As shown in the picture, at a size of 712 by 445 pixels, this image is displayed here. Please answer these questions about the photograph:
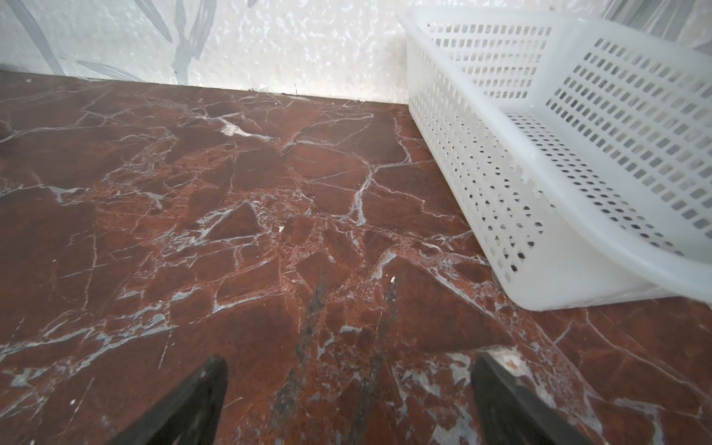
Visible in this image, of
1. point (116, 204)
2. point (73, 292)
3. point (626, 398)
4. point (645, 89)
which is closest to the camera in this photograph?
point (626, 398)

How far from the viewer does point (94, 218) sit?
214 mm

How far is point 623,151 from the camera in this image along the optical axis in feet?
0.86

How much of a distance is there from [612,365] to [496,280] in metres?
0.08

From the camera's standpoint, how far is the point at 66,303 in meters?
0.17

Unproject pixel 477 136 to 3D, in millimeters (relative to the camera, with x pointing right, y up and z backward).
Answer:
(92, 58, -177)

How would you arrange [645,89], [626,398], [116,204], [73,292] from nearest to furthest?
[626,398]
[73,292]
[116,204]
[645,89]

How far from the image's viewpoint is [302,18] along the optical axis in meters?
0.35

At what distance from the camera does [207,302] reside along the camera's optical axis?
175 mm

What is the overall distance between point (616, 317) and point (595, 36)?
31.7 cm

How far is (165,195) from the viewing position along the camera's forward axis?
9.26 inches

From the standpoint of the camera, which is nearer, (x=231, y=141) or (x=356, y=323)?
(x=356, y=323)

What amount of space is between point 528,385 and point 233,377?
0.589 feet

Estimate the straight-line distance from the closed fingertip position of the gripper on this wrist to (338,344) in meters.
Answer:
0.07

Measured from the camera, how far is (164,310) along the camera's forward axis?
0.17 m

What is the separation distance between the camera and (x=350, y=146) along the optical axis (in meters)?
0.30

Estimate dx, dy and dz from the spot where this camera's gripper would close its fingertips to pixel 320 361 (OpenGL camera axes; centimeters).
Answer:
(-1.5, -2.9, -6.1)

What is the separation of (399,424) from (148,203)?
258 millimetres

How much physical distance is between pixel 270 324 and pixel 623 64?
428 millimetres

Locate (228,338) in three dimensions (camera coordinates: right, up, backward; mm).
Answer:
(-76, -69, -161)

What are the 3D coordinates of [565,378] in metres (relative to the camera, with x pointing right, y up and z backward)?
(0.138, -0.091, -0.157)

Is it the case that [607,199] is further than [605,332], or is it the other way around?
[607,199]

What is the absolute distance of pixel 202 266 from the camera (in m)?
0.19

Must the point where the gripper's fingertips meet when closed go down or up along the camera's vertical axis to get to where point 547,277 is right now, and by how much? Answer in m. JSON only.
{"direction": "up", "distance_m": 0.022}

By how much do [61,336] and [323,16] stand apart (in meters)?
0.41

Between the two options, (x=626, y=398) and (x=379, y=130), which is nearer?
(x=626, y=398)

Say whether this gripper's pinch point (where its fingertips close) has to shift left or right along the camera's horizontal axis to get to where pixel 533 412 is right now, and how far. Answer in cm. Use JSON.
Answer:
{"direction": "right", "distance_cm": 4.9}
